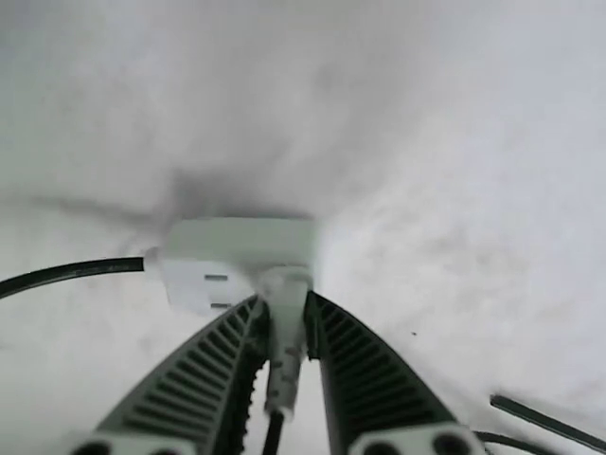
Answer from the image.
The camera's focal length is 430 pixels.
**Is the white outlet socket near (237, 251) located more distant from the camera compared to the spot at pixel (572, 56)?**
yep

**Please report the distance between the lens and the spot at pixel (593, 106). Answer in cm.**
Roughly 9.9 cm.

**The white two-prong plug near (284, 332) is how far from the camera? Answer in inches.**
I'd estimate 4.4 in.

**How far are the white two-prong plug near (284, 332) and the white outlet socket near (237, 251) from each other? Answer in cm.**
Close to 3.1 cm.

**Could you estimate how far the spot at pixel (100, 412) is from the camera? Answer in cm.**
Around 20.2 cm.

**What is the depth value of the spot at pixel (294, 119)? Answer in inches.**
4.5 in or so.

